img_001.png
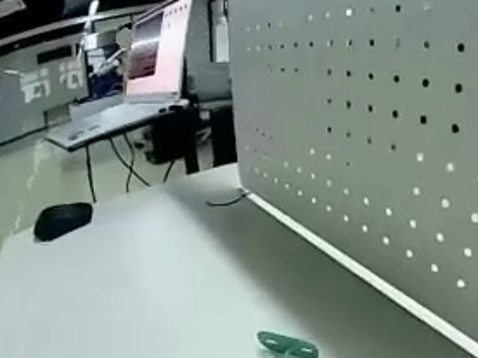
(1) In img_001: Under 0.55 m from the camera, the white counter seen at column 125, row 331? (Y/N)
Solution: Y.
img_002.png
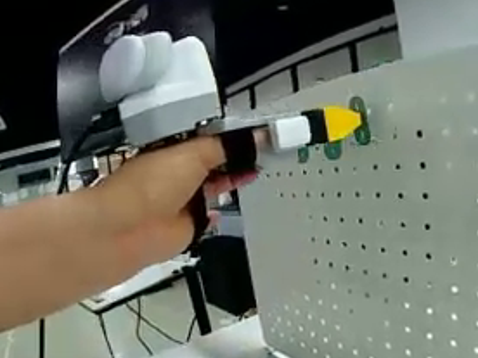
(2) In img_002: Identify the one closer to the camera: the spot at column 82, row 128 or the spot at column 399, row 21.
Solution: The spot at column 82, row 128.
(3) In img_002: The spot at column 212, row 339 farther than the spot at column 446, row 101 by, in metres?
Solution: About 0.39 m.
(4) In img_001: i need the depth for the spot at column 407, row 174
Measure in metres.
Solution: About 0.24 m.
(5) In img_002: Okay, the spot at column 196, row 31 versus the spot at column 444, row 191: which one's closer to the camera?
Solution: The spot at column 444, row 191.
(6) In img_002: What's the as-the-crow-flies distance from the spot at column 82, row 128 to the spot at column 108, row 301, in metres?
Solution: About 0.49 m.
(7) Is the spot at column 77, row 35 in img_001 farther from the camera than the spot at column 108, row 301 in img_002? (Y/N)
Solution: Y.
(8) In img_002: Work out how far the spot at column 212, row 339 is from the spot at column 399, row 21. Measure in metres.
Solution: About 3.00 m.
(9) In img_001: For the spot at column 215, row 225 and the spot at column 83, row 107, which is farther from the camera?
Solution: The spot at column 83, row 107.
